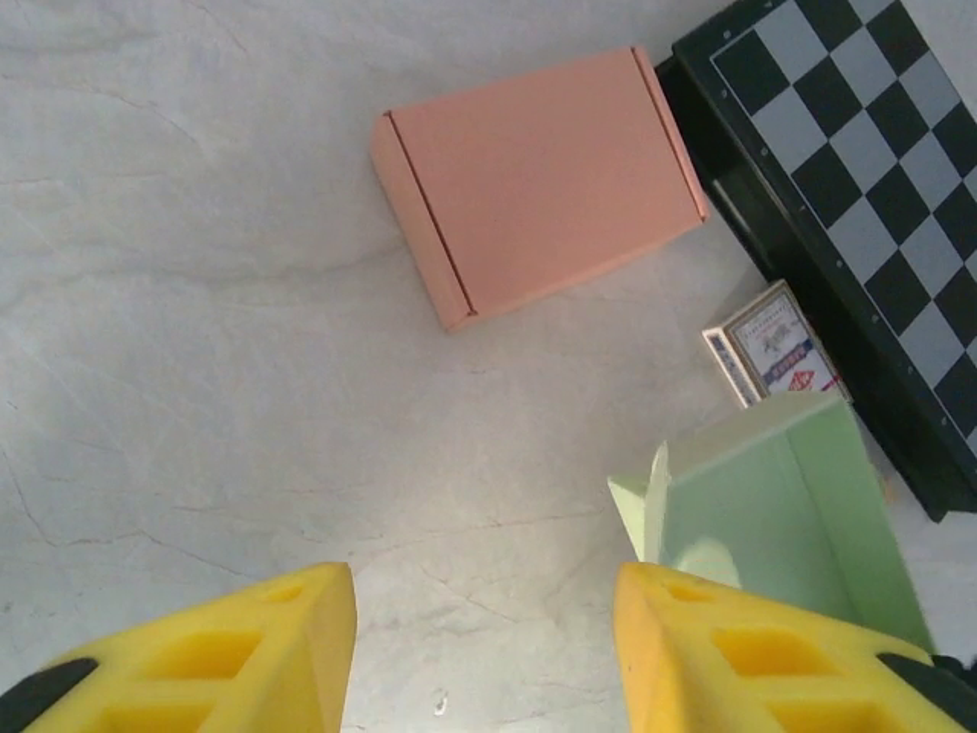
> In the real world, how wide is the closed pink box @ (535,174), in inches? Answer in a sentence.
The width of the closed pink box @ (535,174) is 4.1 inches.
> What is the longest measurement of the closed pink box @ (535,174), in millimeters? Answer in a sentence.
The longest visible dimension of the closed pink box @ (535,174) is 157 millimeters.
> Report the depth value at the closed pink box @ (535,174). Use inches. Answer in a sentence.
The z-distance from the camera to the closed pink box @ (535,174) is 11.5 inches.
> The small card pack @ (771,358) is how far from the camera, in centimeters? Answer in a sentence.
Measured from the camera, the small card pack @ (771,358) is 35.3 centimeters away.
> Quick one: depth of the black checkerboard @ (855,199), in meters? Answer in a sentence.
From the viewpoint of this photo, the black checkerboard @ (855,199) is 0.356 meters away.
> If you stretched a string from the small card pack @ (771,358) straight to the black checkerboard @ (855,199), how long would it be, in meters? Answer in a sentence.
The real-world distance between the small card pack @ (771,358) and the black checkerboard @ (855,199) is approximately 0.109 meters.
